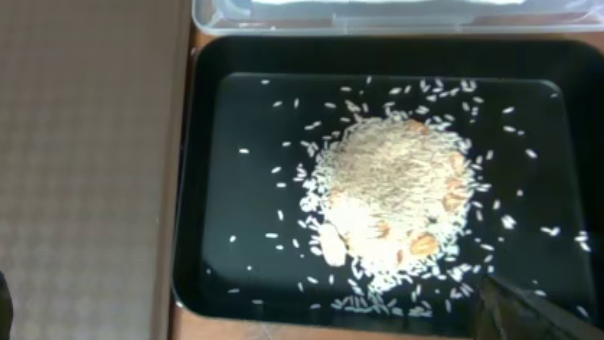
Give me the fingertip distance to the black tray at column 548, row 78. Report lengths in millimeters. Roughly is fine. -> I'd put it at 333 mm.
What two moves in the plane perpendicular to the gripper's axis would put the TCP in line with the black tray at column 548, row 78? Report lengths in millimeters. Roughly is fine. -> You'd move 221 mm right and 25 mm down.
